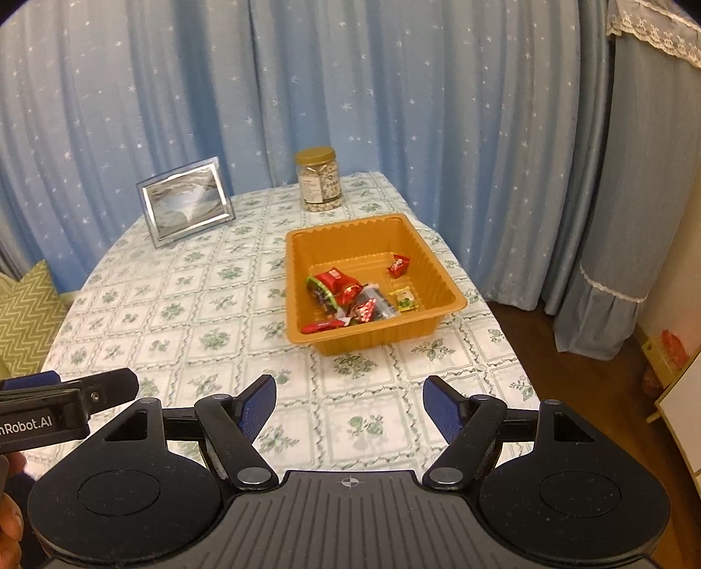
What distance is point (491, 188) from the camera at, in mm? 1130 mm
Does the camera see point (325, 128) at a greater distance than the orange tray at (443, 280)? yes
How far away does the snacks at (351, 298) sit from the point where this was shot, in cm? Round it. 47 cm
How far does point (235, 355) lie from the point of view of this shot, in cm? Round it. 44 cm
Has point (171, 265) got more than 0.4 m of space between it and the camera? yes
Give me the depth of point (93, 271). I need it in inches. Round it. 27 in
